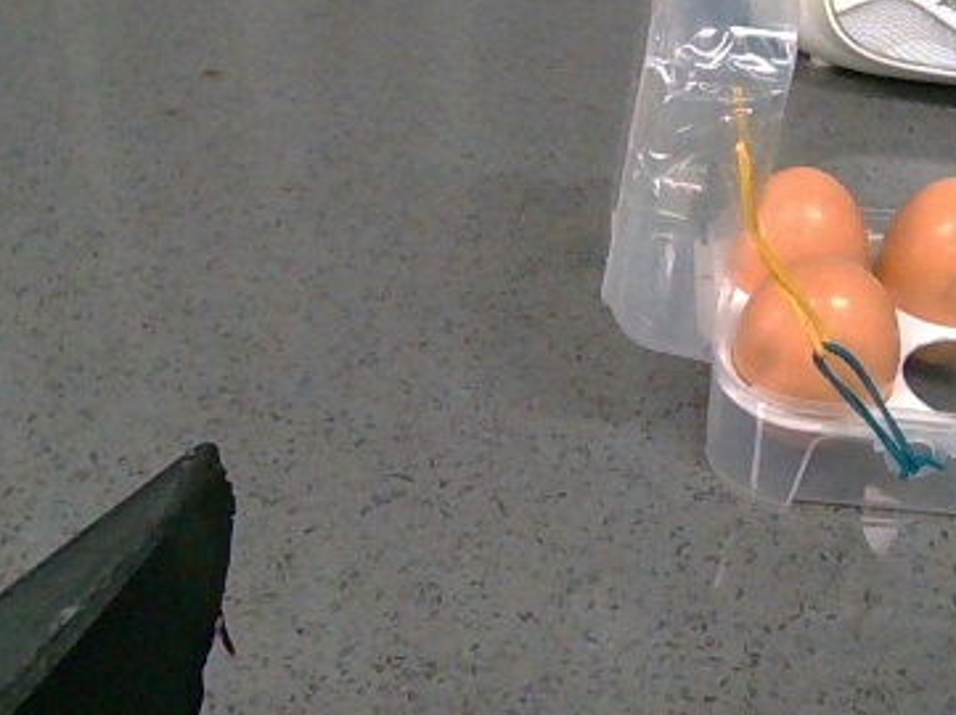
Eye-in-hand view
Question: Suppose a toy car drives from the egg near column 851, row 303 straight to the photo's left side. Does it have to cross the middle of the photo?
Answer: yes

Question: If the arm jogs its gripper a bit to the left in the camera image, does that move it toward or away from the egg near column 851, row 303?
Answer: away from

